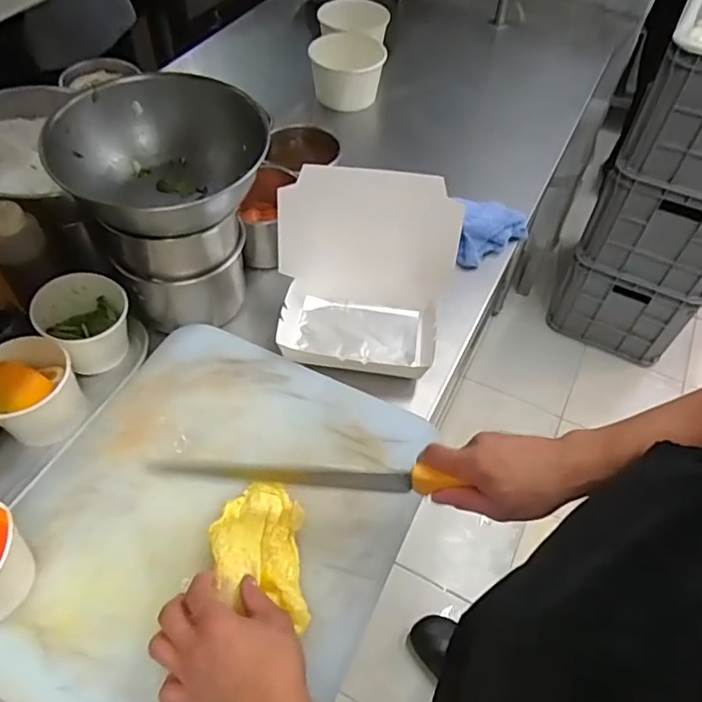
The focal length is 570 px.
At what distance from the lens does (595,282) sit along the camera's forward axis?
1.597 meters

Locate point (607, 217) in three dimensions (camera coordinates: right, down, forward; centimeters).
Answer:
(64.7, -33.7, 143.7)

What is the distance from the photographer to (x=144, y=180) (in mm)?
641

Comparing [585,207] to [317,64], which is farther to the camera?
[585,207]

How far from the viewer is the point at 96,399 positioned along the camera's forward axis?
2.142 ft

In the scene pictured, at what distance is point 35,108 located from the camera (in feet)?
2.316

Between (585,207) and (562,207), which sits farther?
(585,207)

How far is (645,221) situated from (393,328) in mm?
1006

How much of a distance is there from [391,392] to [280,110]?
26.86 inches

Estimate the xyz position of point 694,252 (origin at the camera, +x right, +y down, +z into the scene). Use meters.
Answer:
(0.851, -0.243, 1.412)

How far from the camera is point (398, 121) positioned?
1.103 m

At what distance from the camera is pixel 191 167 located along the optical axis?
0.663 metres

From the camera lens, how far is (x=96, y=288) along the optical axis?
66.1cm

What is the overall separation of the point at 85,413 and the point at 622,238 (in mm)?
1336

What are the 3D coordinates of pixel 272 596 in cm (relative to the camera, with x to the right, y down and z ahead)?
(-6.7, 20.9, 48.6)

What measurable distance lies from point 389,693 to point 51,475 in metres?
0.953

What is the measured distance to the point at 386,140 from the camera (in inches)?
43.88

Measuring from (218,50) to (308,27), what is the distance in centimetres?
20.0

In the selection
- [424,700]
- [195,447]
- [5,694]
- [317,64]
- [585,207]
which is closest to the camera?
[5,694]

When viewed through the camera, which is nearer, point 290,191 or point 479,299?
point 290,191

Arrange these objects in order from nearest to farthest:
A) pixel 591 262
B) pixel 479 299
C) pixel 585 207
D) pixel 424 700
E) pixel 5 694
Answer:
pixel 5 694
pixel 479 299
pixel 424 700
pixel 591 262
pixel 585 207

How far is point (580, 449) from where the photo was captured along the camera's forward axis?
1.526 feet

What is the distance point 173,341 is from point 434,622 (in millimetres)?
928
